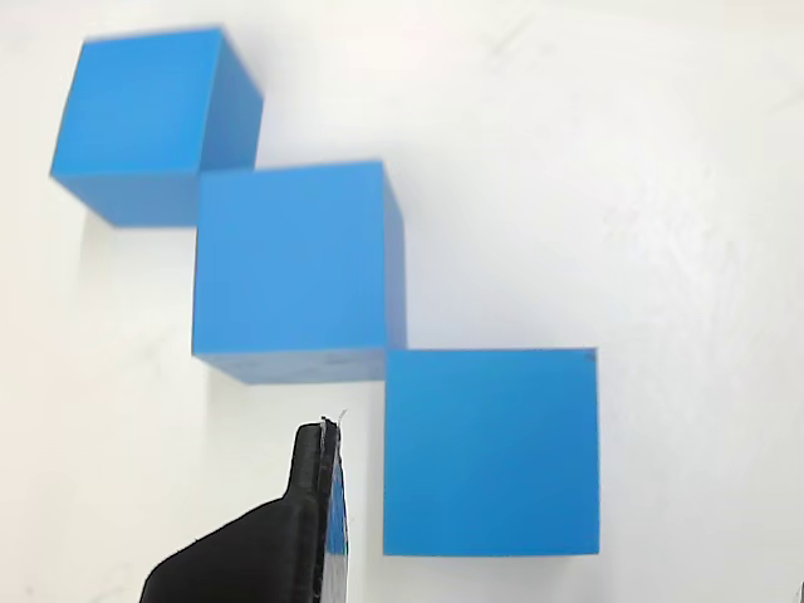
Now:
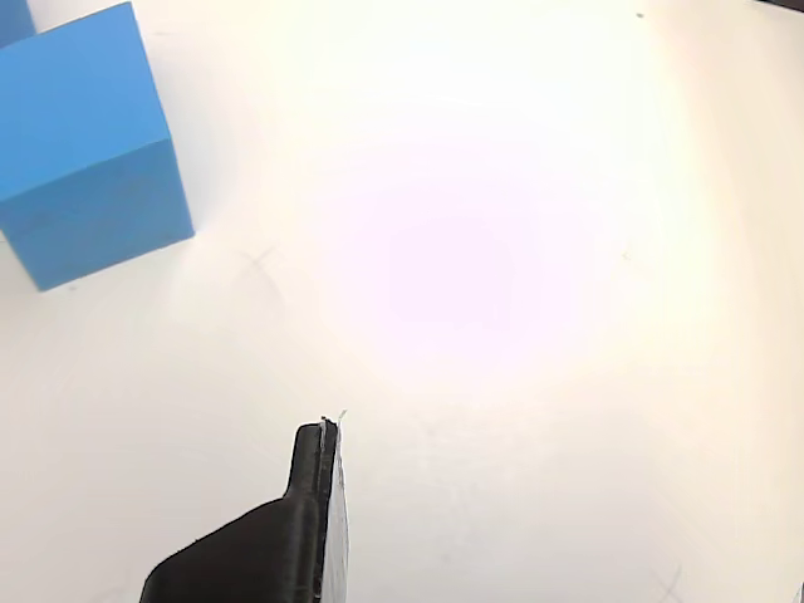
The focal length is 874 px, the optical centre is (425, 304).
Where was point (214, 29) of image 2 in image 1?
[474, 104]
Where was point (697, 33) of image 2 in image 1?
out of view
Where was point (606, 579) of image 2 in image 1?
out of view
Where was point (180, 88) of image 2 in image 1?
[441, 172]
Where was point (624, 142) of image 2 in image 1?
out of view
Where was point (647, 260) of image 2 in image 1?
out of view
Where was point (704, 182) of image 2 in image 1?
out of view
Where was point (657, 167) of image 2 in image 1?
out of view
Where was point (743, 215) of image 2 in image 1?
out of view
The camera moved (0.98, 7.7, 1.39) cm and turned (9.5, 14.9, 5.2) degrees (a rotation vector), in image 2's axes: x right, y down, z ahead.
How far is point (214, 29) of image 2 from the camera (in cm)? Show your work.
In image 1: (474, 104)
Lens distortion: too large to triangulate
Estimated depth ≈ 27.6 cm
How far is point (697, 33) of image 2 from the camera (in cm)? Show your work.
In image 1: out of view, so can't triangulate
Estimated depth ≈ 30.5 cm
